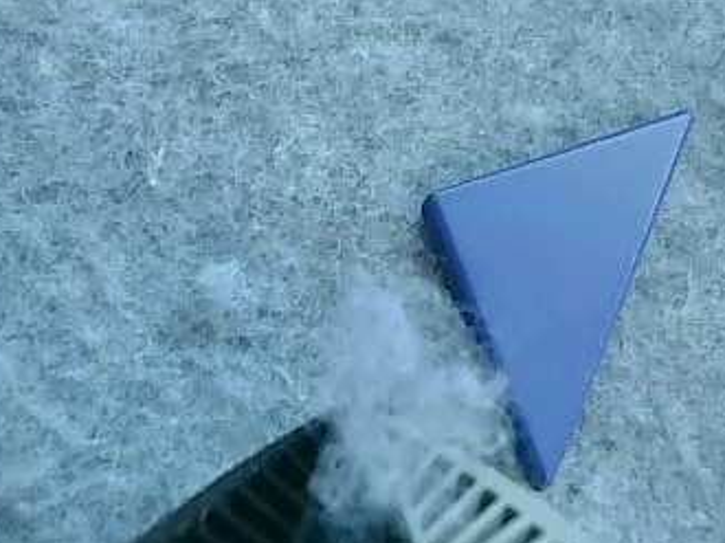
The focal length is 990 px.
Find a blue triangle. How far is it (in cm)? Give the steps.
Location: (539, 240)
Edge pixels: (426, 230), (620, 302)
Apparent size = sqrt((620 - 426)**2 + (302 - 230)**2) = 207 px
Physical size ~ 3.0 cm
Distance from the camera = focal length * physical size / apparent size = 990 * 3.0 / 207 = 14.3 cm
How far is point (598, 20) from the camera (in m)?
0.165
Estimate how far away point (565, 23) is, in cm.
16.4
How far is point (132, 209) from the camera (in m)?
0.147
